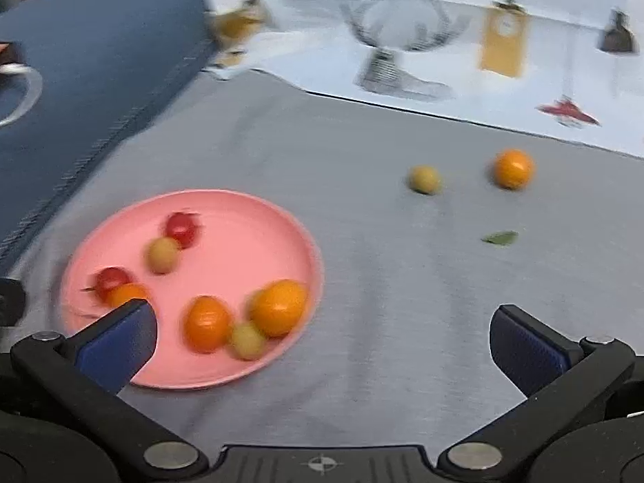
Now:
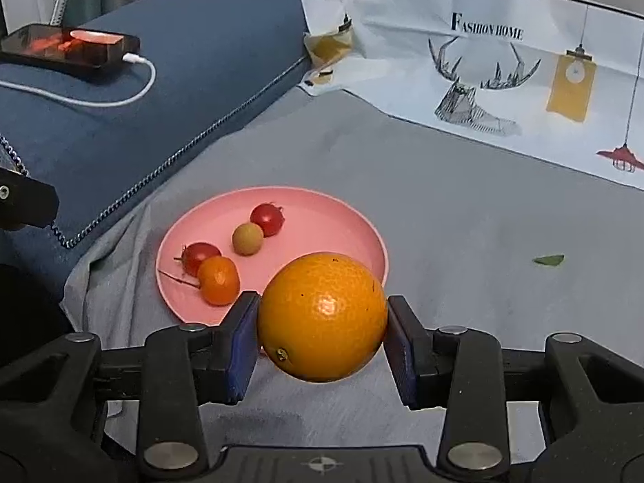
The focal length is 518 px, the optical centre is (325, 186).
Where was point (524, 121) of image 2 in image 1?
[455, 83]
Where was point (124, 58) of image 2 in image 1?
[6, 70]
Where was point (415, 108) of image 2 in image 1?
[335, 81]
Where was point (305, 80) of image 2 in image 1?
[213, 63]
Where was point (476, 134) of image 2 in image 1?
[403, 102]
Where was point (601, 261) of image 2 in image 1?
[558, 232]
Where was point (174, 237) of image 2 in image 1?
[80, 265]
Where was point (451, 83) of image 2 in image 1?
[373, 50]
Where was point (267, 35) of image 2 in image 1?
[167, 20]
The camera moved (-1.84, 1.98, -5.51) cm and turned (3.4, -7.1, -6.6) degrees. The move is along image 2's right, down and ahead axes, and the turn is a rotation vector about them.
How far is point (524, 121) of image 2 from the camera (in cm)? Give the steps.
Same point in image 1: (455, 83)
Lens distortion: too large to triangulate
Depth ≈ 68.3 cm
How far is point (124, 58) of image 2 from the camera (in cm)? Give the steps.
Same point in image 1: (6, 70)
Lens distortion: too large to triangulate
Depth ≈ 44.9 cm
